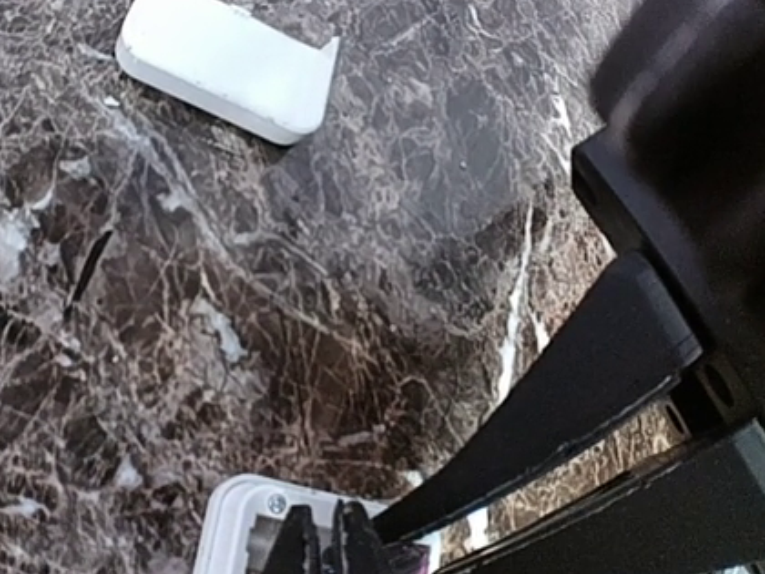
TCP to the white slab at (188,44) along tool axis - 8.8 cm
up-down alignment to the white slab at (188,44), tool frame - up by 6.1 cm
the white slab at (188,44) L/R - left
